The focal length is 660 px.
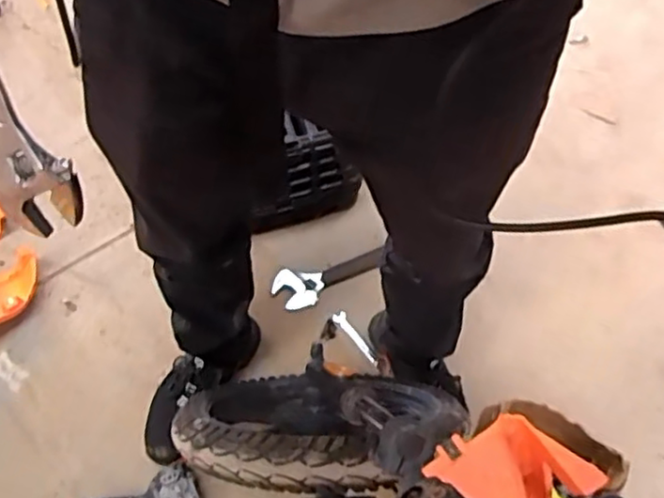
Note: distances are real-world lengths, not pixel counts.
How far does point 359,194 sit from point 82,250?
0.519m

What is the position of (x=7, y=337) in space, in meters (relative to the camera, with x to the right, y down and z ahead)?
(-0.566, 0.154, 1.087)

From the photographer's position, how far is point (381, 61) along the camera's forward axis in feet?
1.474

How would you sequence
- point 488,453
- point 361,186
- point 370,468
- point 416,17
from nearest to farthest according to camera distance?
1. point 416,17
2. point 488,453
3. point 370,468
4. point 361,186

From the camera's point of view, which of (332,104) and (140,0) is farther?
(332,104)

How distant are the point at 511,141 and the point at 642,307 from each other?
797 millimetres

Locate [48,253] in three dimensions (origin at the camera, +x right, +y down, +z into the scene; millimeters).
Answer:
(-510, 7, 1129)

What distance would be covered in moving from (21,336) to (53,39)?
647mm

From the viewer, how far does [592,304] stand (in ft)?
4.039

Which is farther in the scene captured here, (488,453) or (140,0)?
(488,453)

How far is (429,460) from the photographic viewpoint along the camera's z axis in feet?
1.819

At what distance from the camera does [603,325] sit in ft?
3.985

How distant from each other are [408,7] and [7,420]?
3.198 ft

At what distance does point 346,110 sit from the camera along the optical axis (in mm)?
485

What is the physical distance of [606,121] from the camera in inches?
55.34

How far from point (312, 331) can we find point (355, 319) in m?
0.078

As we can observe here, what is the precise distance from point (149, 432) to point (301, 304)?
32.9 cm

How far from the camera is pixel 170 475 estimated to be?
98.2 cm

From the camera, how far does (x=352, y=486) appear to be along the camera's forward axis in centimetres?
71.9

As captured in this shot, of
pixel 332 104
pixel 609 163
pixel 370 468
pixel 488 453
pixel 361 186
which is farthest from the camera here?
pixel 609 163

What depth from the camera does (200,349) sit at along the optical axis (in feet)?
3.045

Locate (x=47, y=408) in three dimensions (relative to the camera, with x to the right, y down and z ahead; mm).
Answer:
(-477, 265, 1051)

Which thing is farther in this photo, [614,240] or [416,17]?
[614,240]
